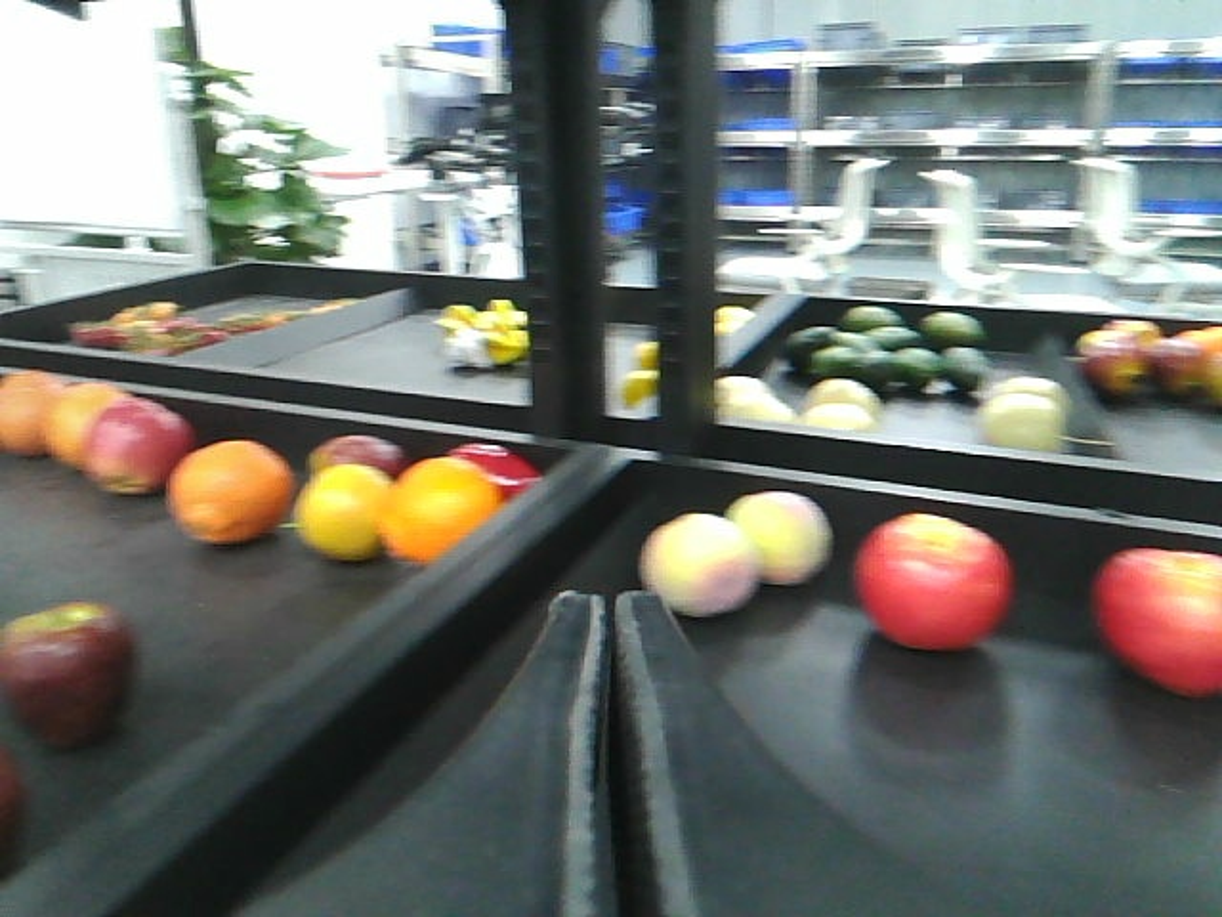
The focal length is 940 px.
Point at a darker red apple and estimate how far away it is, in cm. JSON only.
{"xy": [63, 669], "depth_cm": 54.4}
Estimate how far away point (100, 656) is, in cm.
55.9
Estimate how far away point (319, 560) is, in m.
0.82
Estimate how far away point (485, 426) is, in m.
1.03
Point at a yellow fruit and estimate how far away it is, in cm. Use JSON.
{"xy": [346, 512], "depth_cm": 77.7}
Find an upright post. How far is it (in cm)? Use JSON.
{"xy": [562, 211], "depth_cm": 86.4}
